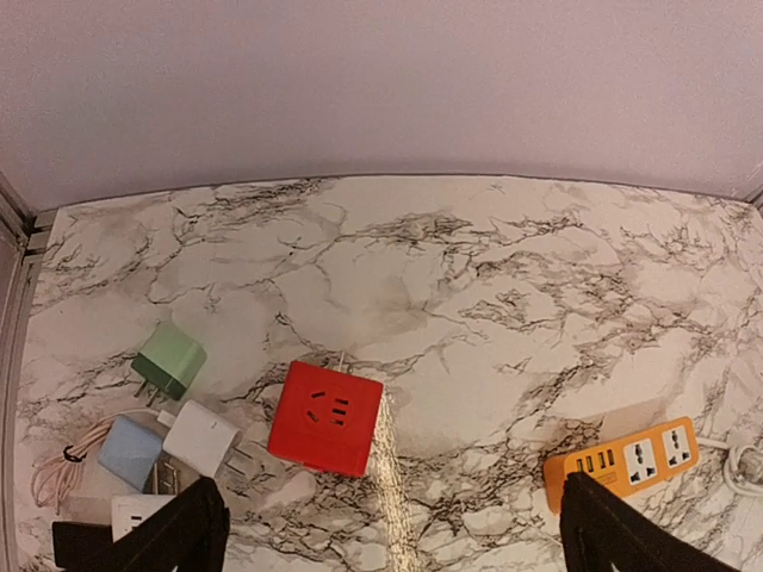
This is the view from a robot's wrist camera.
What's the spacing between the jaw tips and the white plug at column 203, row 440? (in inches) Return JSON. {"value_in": 7.7}
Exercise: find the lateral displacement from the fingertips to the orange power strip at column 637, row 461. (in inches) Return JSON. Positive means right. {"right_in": 7.9}
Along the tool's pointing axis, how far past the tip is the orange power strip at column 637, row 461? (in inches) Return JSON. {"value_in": 4.9}
